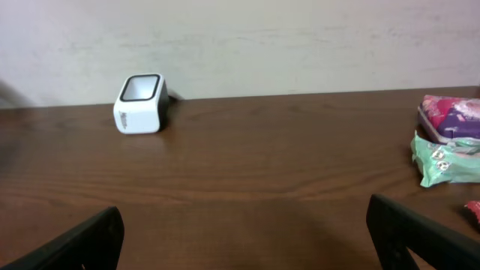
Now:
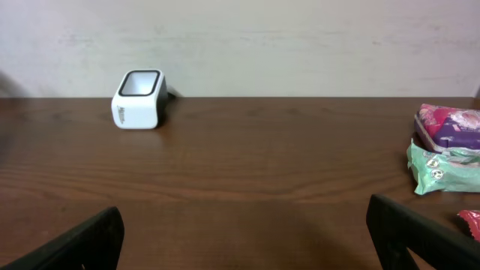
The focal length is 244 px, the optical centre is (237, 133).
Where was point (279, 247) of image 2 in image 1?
[285, 245]
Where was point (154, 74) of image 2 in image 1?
[155, 78]
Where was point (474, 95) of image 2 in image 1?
[477, 84]
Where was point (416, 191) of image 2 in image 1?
[422, 184]
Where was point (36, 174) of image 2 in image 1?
[42, 182]
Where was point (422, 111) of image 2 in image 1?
[425, 102]
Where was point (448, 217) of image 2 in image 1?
[455, 208]
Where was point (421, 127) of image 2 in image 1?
[425, 119]
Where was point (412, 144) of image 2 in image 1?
[416, 136]
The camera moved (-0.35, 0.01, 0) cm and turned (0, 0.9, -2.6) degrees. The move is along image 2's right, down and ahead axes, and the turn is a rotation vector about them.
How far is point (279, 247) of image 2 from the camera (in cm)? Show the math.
Same point in image 1: (285, 245)
Lens distortion: small
Corrected for the turn = (285, 245) rotated by (0, -0.9, 2.6) degrees = (276, 247)
Disparity in x = 276 - 279 = -3 px, too small to triangulate
Estimated depth ≈ 26.4 cm
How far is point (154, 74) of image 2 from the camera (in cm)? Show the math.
Same point in image 1: (155, 78)
Lens distortion: small
Corrected for the turn = (155, 78) rotated by (0, -0.9, 2.6) degrees = (153, 74)
Disparity in x = 153 - 154 = -1 px, too small to triangulate
Estimated depth ≈ 50.4 cm
